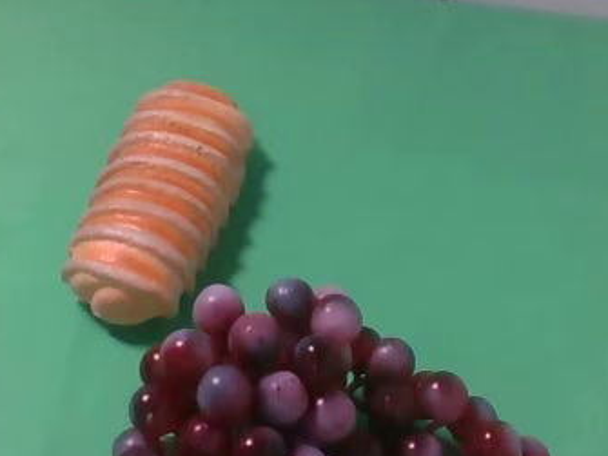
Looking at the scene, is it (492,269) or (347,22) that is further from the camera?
(347,22)

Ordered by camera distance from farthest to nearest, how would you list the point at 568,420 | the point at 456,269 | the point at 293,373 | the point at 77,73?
the point at 77,73 → the point at 456,269 → the point at 568,420 → the point at 293,373

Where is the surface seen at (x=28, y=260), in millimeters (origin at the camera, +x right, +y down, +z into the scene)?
(-132, 15, 517)

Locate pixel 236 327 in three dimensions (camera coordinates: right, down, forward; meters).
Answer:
(-0.023, 0.034, 0.372)

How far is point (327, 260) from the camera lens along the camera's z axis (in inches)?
20.38

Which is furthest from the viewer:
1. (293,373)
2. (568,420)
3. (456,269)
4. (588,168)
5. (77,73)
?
(77,73)

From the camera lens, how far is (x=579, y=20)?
2.204 feet

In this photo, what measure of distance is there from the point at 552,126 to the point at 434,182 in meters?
0.08

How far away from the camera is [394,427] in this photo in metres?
0.40

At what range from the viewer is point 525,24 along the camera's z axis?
67.0cm

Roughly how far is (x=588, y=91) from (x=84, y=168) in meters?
0.28

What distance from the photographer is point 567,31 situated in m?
0.66

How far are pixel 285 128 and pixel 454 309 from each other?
15.6 centimetres

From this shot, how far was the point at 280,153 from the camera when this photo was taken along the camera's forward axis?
0.58 m

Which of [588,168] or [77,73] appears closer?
[588,168]

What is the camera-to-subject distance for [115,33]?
0.66 meters

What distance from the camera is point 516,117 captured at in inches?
23.68

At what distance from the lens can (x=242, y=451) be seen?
35.7cm

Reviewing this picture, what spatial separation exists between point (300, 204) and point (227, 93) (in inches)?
4.09

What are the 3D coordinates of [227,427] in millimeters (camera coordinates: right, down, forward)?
(-25, 66, 359)

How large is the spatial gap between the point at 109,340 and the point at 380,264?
132 mm

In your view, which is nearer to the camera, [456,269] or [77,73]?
[456,269]

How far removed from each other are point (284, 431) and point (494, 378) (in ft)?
0.41
